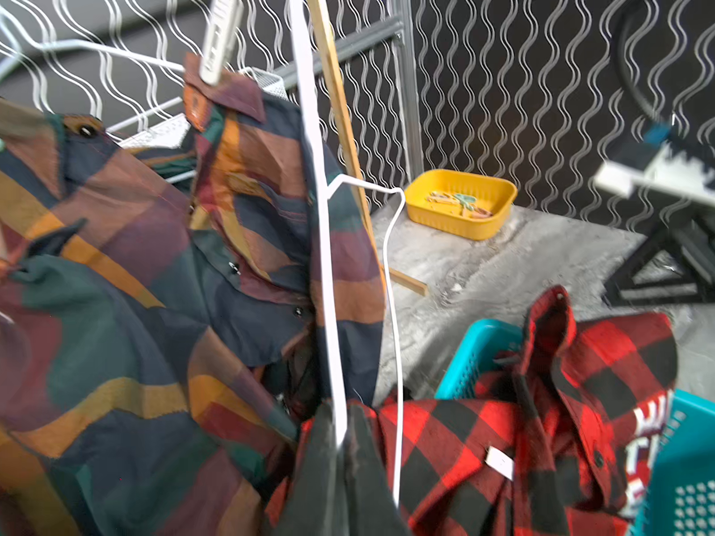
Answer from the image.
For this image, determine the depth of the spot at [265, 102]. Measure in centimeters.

Roughly 22.7 centimeters.

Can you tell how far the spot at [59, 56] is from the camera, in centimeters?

About 34.6 centimeters.

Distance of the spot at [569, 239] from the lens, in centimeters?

Close to 64.0 centimeters.

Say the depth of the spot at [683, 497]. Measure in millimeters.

331 millimeters.

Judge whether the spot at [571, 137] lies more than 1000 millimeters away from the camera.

No

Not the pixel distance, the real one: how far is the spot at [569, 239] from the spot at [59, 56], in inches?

That's roughly 34.8 inches.

